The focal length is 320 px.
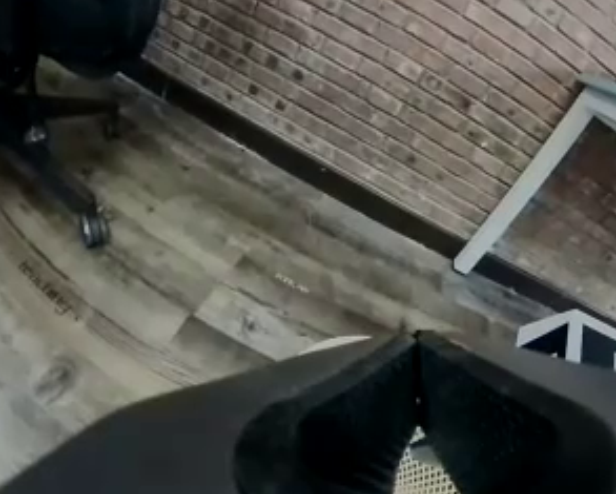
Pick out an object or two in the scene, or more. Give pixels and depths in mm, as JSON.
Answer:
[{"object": "brick wall", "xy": [537, 3], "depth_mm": 520}]

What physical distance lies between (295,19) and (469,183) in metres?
0.743

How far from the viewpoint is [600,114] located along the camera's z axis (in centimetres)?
53.5

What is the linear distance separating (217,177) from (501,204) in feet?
2.882

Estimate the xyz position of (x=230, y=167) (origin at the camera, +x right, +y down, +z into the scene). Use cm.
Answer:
(-24.9, -24.1, 100.2)

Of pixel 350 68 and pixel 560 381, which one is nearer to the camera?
pixel 560 381

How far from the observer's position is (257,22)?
33.23 inches

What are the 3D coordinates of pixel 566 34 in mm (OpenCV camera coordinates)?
(664, -559, 531)

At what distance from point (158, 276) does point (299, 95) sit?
64.4cm

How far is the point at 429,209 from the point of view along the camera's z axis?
0.995 metres

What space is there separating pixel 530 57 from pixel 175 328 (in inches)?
41.89

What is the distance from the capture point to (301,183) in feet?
3.539

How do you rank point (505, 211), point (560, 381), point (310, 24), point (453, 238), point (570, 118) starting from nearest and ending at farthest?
point (560, 381)
point (570, 118)
point (310, 24)
point (505, 211)
point (453, 238)

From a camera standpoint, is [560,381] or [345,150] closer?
[560,381]

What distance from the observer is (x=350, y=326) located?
0.755 meters

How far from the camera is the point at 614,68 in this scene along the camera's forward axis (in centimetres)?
51.5

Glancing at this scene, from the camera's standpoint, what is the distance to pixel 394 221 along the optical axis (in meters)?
1.052

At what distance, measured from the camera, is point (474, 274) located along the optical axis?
3.446ft
